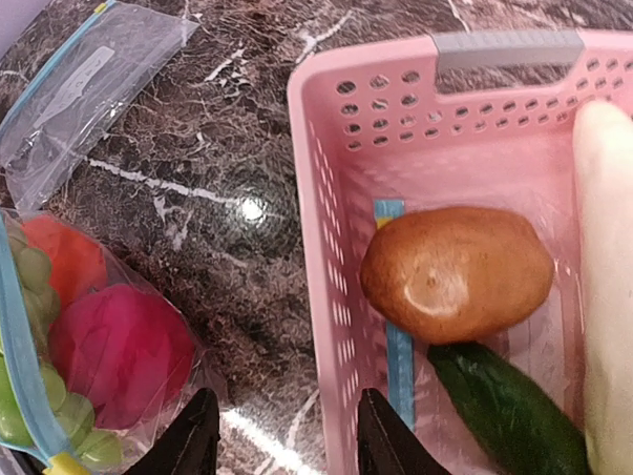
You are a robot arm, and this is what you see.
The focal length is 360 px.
For the jaws to reach the blue zipper strip at 56,59, they need to travel 265 millimeters left, 117 millimeters up and 309 millimeters forward.
The gripper's remaining advance to be level with the bag at 106,62 is 271 millimeters.
Relative to where the gripper currently aims, the bag at 106,62 lies 177 millimeters left and 101 millimeters up.
